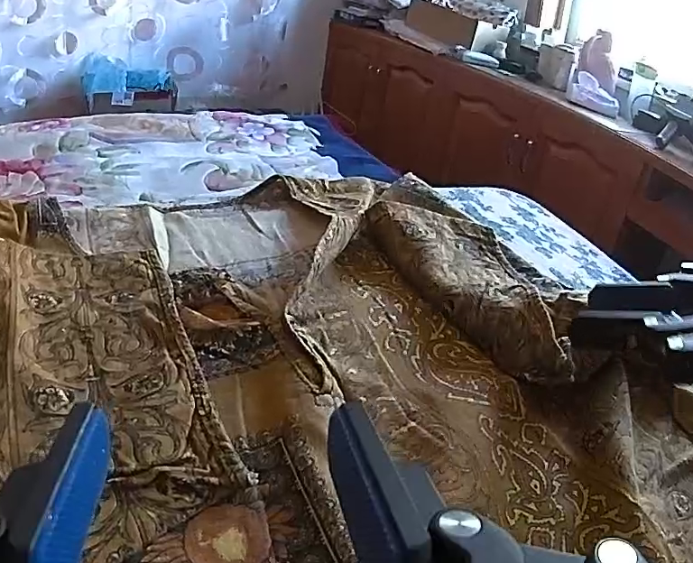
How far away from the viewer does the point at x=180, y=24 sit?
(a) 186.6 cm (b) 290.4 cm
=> a
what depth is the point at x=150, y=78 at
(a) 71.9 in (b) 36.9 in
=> a
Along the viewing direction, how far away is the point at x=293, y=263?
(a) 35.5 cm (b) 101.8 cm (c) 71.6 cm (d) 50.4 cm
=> a
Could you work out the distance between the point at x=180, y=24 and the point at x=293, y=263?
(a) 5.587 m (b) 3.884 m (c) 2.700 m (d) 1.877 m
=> d
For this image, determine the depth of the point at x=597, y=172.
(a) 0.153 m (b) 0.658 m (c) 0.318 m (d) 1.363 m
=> d
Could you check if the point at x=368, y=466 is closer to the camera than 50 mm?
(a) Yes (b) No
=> b
